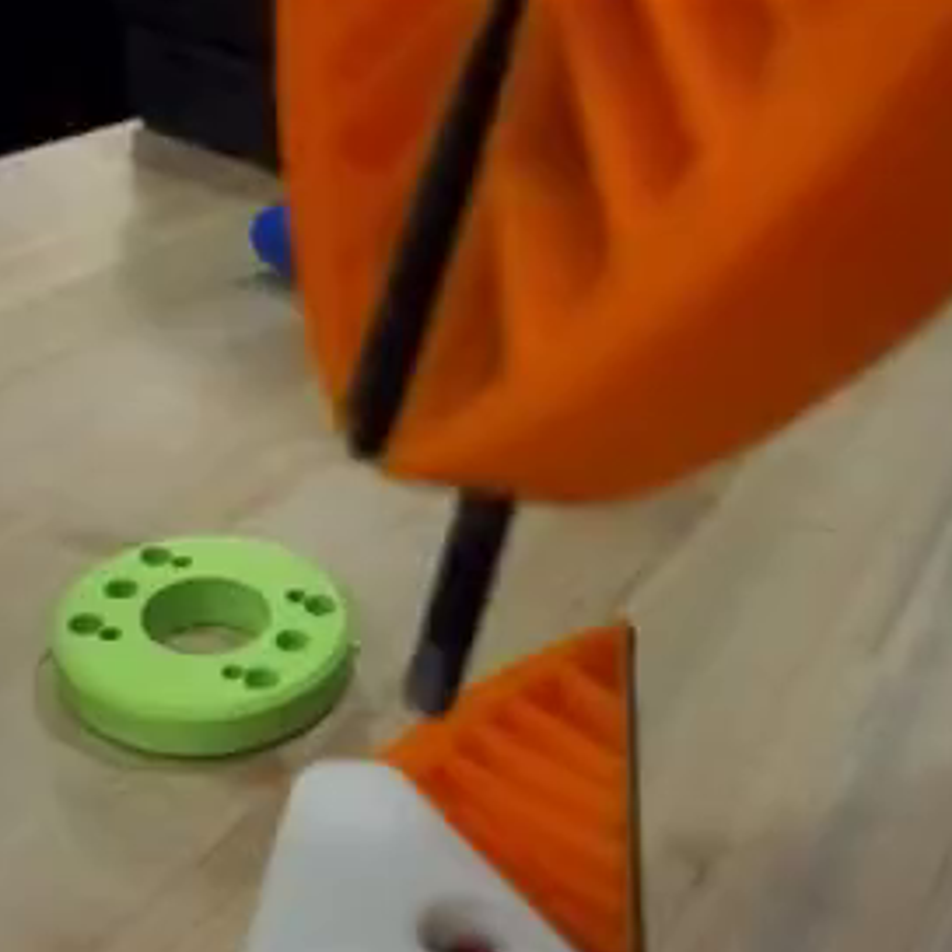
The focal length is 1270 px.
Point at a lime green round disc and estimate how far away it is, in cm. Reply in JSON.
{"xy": [201, 642], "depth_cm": 41.1}
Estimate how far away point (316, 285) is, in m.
0.093
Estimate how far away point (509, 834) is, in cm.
15.1
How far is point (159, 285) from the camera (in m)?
0.609
